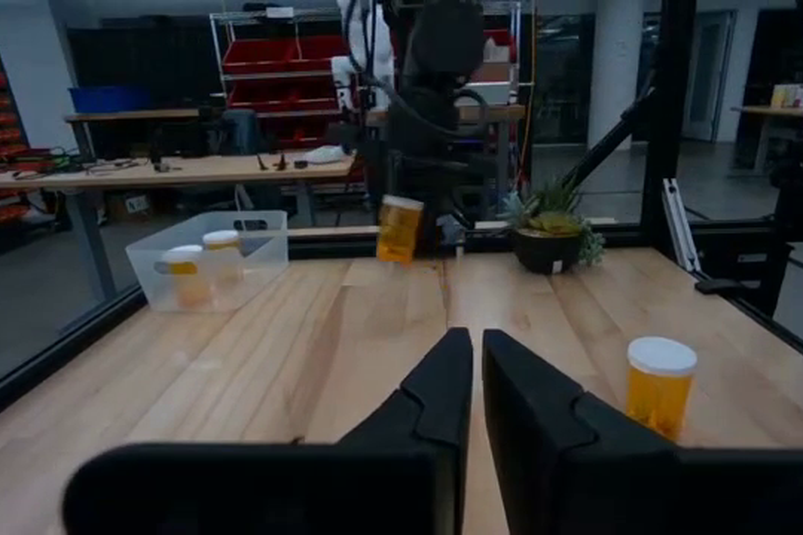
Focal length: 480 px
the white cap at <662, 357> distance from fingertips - 10.8in
